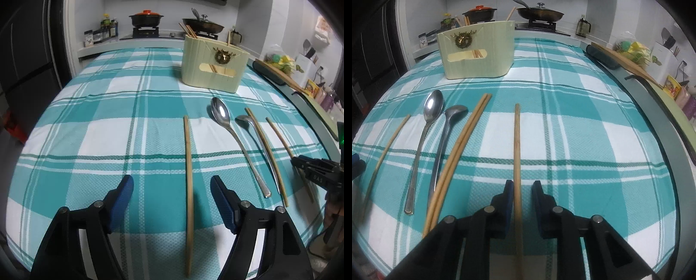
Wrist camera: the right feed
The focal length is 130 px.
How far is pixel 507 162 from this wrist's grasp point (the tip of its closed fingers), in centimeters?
2.9

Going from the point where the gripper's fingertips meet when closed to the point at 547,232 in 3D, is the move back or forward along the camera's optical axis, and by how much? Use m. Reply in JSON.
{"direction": "back", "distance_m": 0.064}

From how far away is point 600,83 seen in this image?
0.876ft

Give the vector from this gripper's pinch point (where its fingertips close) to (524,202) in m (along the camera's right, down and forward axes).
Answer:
(0.001, 0.014, -0.012)

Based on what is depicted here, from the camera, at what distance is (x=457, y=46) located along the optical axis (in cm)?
18.0

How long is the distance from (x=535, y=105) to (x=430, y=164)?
170mm

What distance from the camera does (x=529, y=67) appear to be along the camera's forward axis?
10.91 inches

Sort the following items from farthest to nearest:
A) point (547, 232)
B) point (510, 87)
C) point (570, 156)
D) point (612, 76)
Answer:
point (612, 76) > point (510, 87) > point (570, 156) > point (547, 232)

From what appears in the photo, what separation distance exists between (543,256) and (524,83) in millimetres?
266

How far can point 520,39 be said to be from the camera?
49.5cm

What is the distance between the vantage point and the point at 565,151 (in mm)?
149

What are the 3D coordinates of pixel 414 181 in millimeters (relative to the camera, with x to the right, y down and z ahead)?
(-130, 39, 117)

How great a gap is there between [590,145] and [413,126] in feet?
0.91

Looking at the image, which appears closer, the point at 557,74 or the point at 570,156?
the point at 570,156

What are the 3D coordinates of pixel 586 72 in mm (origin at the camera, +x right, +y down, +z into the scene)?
(182, -215, 294)

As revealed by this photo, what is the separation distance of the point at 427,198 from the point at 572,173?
16.2 centimetres

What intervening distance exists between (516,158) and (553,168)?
4.2 centimetres

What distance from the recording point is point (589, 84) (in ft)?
0.83

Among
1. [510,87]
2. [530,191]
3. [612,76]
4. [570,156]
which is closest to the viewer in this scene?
[530,191]

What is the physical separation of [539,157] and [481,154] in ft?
0.21

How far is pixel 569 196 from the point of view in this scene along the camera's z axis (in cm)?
12.1

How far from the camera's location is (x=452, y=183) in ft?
0.40

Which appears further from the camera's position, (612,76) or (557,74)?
(612,76)

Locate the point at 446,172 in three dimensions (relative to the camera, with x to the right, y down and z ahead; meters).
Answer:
(-0.081, 0.025, 0.124)

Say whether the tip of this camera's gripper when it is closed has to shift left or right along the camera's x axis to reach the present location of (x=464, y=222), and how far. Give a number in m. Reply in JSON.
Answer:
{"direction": "left", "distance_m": 0.036}

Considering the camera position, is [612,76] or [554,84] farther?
[612,76]

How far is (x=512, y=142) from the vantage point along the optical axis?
155 mm
